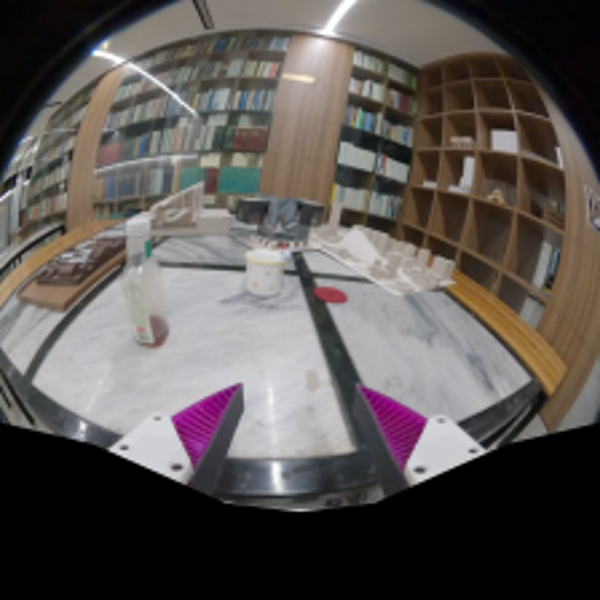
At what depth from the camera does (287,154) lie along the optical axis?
82.26 inches

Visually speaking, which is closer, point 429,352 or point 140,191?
point 429,352

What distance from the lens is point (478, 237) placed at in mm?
1612

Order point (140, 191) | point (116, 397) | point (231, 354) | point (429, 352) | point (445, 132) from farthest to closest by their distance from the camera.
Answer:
point (140, 191), point (445, 132), point (429, 352), point (231, 354), point (116, 397)

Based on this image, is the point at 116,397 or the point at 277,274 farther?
the point at 277,274

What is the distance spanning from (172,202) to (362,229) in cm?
107.8

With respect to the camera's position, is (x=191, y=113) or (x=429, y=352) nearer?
(x=429, y=352)

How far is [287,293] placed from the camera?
588 mm

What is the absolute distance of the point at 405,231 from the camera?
2.66 meters

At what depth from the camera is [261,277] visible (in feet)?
1.71

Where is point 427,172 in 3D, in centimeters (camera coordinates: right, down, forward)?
(156.1, -155.7, 225.4)

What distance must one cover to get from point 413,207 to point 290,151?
1603 mm

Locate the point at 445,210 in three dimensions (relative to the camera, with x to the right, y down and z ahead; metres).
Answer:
(1.559, -0.953, 2.018)

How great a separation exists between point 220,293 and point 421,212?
2.83 meters

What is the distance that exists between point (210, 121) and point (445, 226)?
281.4cm

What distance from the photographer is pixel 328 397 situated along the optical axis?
1.026 ft

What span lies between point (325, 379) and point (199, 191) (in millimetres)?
1039

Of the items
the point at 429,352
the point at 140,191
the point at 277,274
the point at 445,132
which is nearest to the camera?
the point at 429,352

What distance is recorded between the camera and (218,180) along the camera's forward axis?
213.7cm

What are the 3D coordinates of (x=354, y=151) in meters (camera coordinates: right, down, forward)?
(0.595, -1.617, 2.142)

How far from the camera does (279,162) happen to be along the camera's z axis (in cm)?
211.7

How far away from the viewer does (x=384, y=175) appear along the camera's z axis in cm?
230.6

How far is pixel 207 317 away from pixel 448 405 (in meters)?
0.48
